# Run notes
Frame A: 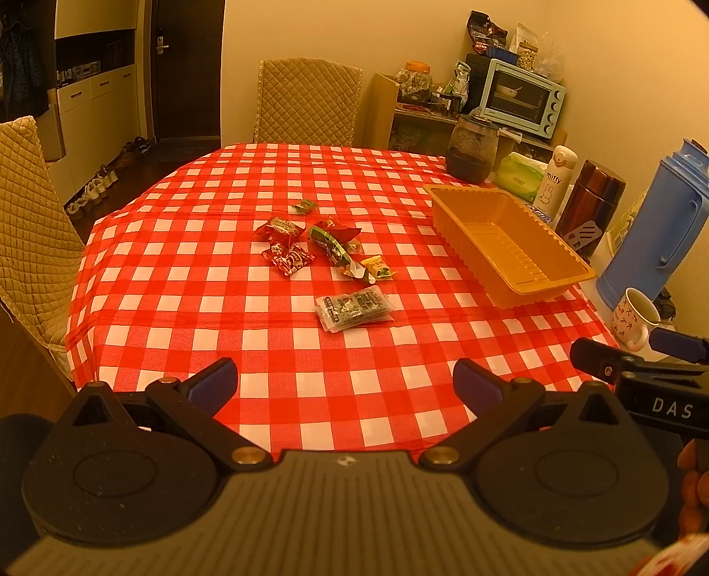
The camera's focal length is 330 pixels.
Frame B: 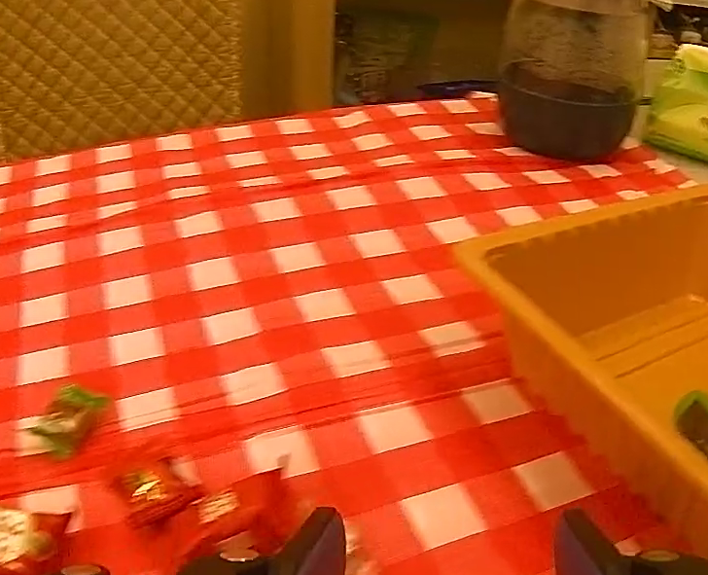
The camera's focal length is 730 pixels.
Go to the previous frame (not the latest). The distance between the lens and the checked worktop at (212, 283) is 40 centimeters.
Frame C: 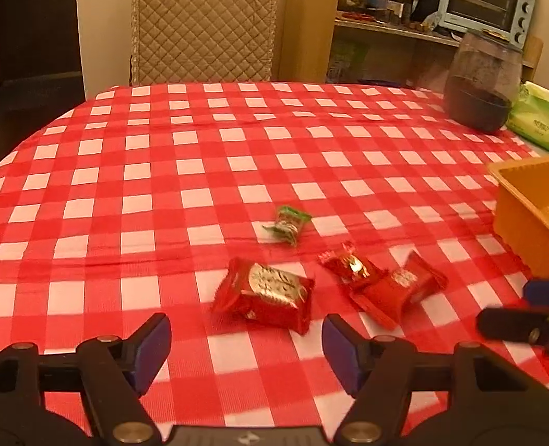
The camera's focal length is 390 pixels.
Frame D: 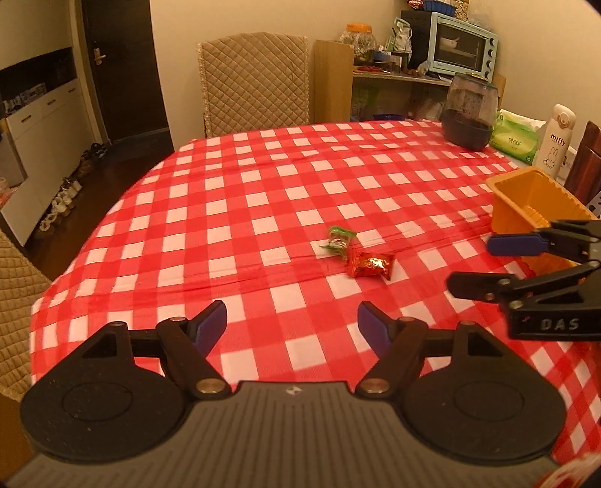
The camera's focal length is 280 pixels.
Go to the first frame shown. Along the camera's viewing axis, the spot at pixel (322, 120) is 128 centimeters out.
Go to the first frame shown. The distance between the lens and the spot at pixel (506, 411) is 7 centimeters.
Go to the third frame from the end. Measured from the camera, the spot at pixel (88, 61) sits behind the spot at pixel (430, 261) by 62 centimeters.
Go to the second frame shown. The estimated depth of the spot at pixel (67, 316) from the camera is 41 centimeters.
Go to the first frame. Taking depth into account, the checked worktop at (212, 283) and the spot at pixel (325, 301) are 15 centimeters apart.
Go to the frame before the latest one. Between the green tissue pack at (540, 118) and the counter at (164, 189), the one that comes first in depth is the counter.
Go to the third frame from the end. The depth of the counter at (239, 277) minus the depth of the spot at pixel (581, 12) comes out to -9 centimeters.
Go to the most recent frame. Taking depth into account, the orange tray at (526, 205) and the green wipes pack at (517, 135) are 28 centimeters apart.
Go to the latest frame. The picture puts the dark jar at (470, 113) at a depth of 46 centimeters.
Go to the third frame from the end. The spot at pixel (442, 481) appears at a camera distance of 31 centimeters.
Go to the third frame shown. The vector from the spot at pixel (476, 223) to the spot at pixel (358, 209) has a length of 14 centimeters.
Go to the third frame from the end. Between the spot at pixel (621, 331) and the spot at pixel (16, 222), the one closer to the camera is the spot at pixel (621, 331).
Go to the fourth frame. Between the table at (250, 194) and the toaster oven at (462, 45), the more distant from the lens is the toaster oven.
